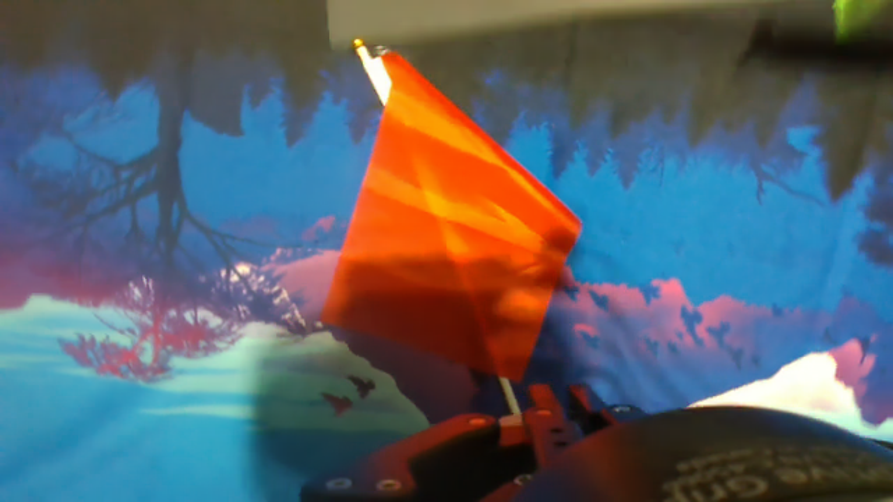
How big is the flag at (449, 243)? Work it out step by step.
Physical size ≈ 14.7 cm
Edge pixels: (418, 347), (484, 132)
Size in pixels = sqrt((484 - 418)^2 + (347 - 132)^2) = 225 px
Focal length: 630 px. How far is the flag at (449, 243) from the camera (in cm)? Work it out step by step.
Depth = focal length * physical size / size in pixels = 630 * 14.7 / 225 = 41.2 cm
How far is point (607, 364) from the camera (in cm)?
43.5
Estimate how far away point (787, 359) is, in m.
0.45
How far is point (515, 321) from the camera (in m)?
0.42
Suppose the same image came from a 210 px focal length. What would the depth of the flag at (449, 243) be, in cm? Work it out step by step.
Depth = focal length * physical size / size in pixels = 210 * 14.7 / 225 = 13.7 cm
